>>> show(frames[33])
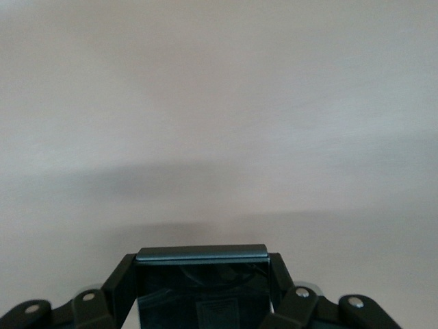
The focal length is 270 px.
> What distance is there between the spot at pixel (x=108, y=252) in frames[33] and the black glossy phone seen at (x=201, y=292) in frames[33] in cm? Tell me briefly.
My estimate is 15.2 cm.
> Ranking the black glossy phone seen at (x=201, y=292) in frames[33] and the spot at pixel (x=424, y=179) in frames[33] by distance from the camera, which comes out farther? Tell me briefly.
The farther one is the spot at pixel (x=424, y=179) in frames[33].
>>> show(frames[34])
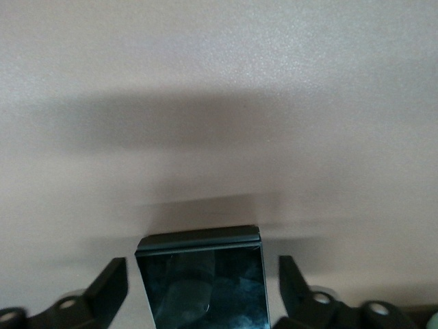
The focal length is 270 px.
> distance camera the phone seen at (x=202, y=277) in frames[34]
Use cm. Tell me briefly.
Depth: 14.8 cm.
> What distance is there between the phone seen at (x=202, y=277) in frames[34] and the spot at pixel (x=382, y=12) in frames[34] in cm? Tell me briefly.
~16.0 cm
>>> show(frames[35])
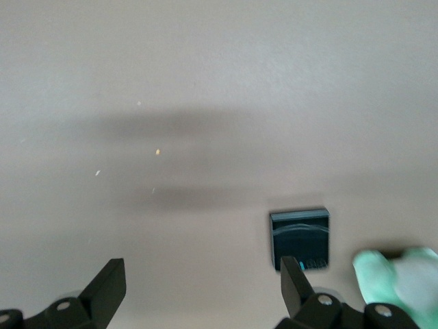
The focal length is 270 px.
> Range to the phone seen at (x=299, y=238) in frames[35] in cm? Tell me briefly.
It's about 33.5 cm away.
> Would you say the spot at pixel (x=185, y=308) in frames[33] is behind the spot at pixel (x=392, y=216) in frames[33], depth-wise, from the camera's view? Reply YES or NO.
NO
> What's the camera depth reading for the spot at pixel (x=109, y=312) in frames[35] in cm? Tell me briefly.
12.8 cm, roughly.
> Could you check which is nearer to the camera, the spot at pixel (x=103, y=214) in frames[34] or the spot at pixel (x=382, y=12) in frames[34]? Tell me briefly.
The spot at pixel (x=382, y=12) in frames[34] is closest.
